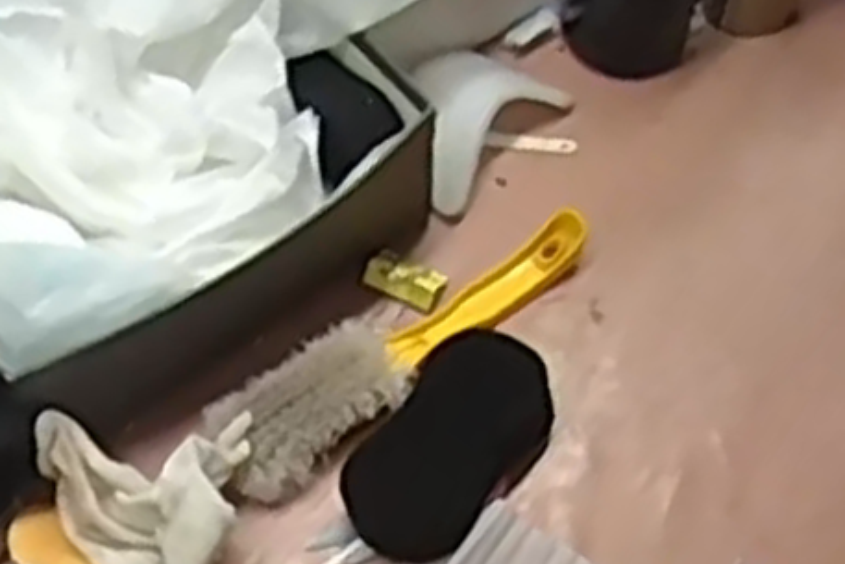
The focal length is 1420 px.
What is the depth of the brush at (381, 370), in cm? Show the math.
Opposite edges: (229, 466), (587, 231)
Real size across the view: about 22.7 cm
Apparent size = sqrt((587 - 229)^2 + (466 - 231)^2) = 428 px
Depth = focal length * real size / apparent size = 1420 * 22.7 / 428 = 75.3 cm
